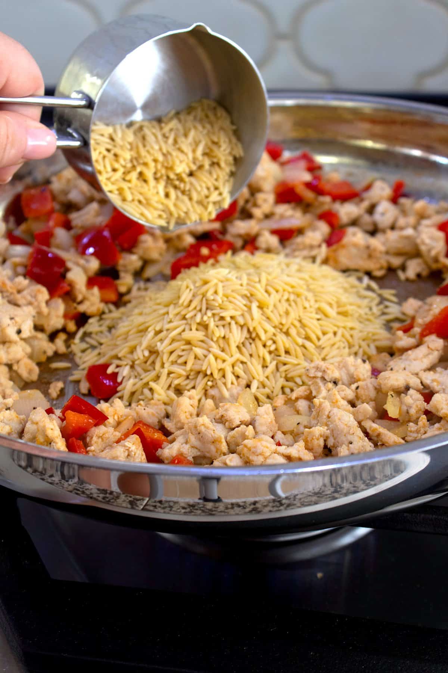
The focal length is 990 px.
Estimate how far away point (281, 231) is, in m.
0.483
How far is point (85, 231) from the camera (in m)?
0.470
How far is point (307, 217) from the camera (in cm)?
49.2
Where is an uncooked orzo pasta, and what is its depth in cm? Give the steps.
Location: (236, 328)
Endpoints: (74, 352), (397, 306)
Apparent size = √((397 - 74)² + (352 - 306)²) = 326 px
Actual size ≈ 13.5 cm
Depth = focal length × actual size / apparent size = 990 × 13.5 / 326 = 41.0 cm
